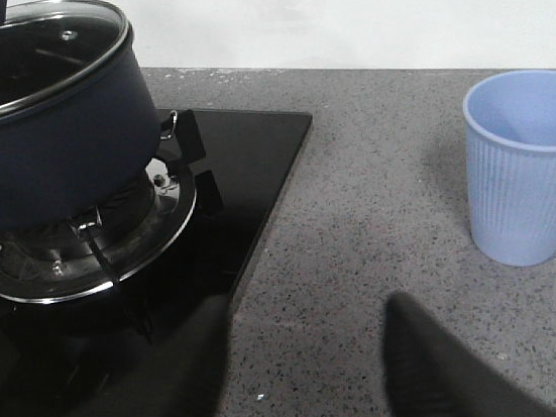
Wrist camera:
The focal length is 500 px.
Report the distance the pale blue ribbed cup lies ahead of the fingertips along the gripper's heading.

14.9 centimetres

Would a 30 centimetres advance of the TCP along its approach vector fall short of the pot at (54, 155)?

No

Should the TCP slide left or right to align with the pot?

Left

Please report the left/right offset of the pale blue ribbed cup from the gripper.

Right: 11.7 centimetres

